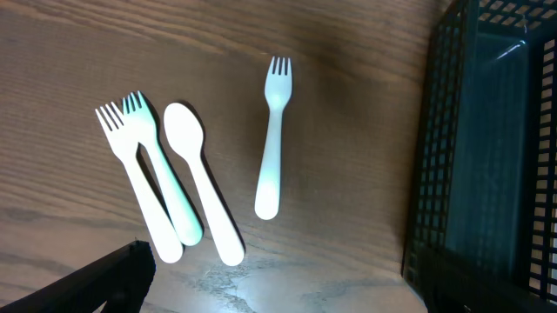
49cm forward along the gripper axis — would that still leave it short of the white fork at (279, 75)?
no

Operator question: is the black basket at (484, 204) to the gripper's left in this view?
no

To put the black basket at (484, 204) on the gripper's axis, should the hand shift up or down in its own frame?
It's down.

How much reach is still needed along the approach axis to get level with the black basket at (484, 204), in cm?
Around 15.0cm to go.

